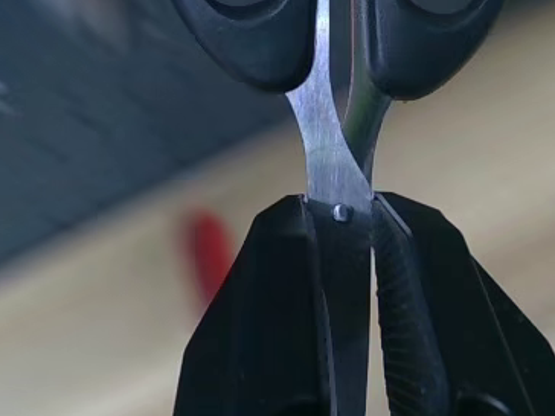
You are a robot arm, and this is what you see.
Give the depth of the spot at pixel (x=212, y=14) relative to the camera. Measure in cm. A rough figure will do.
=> 9 centimeters
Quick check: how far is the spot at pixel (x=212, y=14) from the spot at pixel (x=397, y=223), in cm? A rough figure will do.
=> 4 centimeters
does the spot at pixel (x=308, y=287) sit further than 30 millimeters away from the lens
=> yes
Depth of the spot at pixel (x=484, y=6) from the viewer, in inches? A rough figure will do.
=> 4 inches
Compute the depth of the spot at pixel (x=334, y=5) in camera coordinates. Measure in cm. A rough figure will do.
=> 9 centimeters
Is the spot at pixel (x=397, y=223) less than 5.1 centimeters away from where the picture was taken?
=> no
